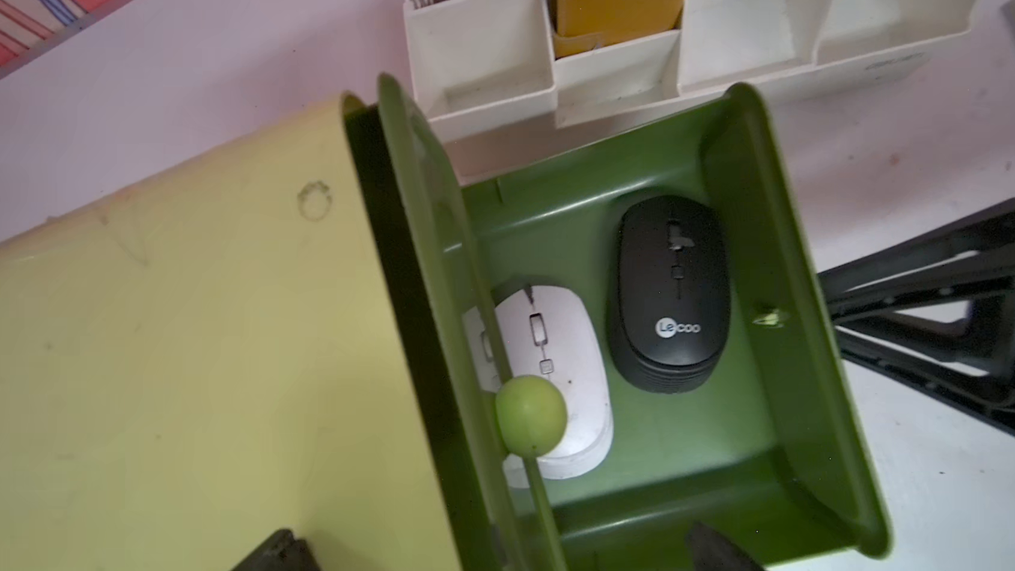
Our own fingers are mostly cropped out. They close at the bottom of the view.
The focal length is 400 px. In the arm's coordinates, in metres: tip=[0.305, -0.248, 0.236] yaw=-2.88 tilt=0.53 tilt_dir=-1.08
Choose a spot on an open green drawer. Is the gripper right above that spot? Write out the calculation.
Open green drawer: at (812, 409)
Where the gripper would land: (491, 555)
Error right in the image ≈ 0.132 m
Error up in the image ≈ 0.020 m
Image right, in the arm's axes = (cos(yaw), sin(yaw)) = (cos(-2.88), sin(-2.88)) = (-0.966, -0.259)
Image up, in the arm's axes = (-sin(yaw), cos(yaw)) = (0.259, -0.966)
Move = error right × image right + error up × image up = 0.132 × (-0.966, -0.259) + 0.020 × (0.259, -0.966) = (-0.122, -0.054) m
New position = tip + move = (0.305, -0.248) + (-0.122, -0.054) = (0.183, -0.302) m
Length of the move = √((-0.122)² + (-0.054)²) = 0.133 m
Lined up (within 0.02 m)? 0.133 ≥ 0.02, so no
